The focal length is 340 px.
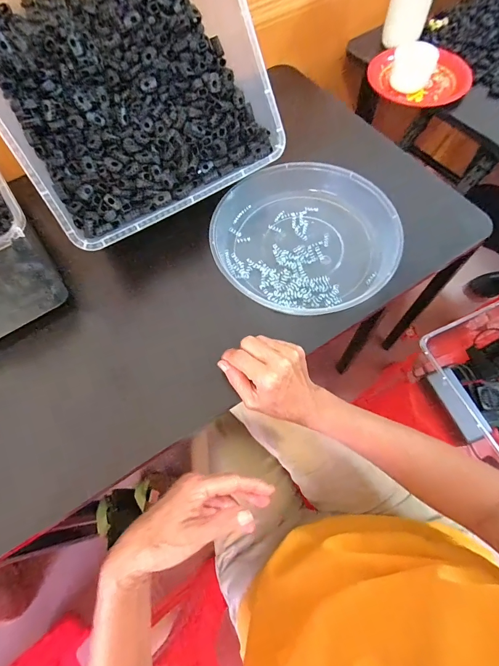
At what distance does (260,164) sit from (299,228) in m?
0.097

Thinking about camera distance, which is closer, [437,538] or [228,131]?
[437,538]

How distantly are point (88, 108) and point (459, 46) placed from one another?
2.148ft

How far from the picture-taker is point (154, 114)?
44.9 centimetres

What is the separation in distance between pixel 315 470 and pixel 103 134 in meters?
0.513

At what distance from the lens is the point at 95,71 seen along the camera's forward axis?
0.435m

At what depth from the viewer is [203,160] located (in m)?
0.441

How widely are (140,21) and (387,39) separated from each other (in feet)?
1.597

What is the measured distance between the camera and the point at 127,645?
274 mm

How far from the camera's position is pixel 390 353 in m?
1.206

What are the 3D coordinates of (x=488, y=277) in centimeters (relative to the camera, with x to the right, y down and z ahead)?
(85.3, -19.7, 122.0)

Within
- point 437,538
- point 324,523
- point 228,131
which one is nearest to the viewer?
point 437,538

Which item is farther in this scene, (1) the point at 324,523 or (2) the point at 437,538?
(1) the point at 324,523

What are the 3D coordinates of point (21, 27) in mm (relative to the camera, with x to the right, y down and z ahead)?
(-270, -362, 404)

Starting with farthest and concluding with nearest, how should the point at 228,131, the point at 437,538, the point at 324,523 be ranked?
the point at 228,131 > the point at 324,523 > the point at 437,538

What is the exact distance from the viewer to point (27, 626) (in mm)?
981

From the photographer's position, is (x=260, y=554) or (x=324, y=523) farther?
(x=260, y=554)

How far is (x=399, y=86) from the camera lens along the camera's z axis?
590mm

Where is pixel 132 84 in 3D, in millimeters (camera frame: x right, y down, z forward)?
(-152, -324, 445)

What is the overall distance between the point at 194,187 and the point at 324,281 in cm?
20.8

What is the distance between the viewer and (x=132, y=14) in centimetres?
42.1

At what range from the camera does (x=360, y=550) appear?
36.3 centimetres

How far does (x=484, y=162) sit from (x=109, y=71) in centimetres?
68.4
